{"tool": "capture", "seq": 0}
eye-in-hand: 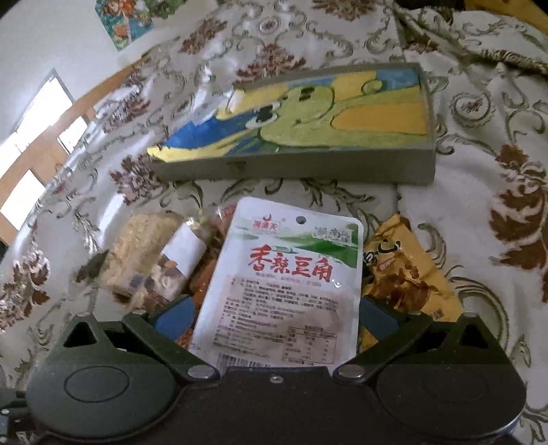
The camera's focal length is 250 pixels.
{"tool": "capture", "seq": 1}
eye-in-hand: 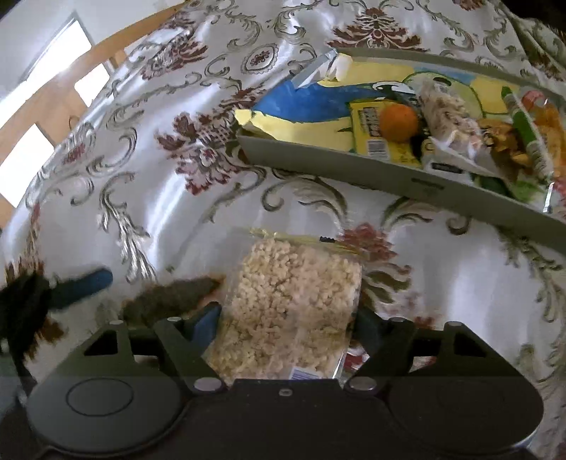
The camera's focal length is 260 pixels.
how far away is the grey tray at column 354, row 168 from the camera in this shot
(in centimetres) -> 18.4 cm
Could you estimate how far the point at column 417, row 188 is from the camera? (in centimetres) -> 16.7 cm
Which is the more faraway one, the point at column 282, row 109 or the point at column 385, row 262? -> the point at column 282, row 109
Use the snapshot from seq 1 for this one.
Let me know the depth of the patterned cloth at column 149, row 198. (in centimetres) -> 21.0 cm
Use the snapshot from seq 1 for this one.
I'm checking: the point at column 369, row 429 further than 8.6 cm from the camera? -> nope
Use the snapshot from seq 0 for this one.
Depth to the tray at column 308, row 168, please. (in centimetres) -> 22.6 cm
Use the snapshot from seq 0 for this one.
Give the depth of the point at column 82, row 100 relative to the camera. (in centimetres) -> 53.2 cm
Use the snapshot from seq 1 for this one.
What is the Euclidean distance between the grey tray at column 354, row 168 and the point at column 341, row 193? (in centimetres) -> 2.3 cm
